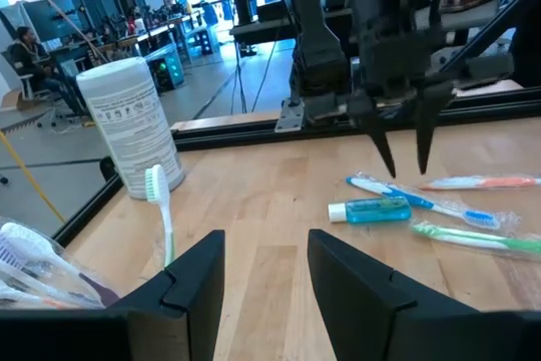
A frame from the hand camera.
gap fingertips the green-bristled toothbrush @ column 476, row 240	312 mm
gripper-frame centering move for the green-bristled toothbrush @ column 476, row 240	right: 228 mm / down: 106 mm
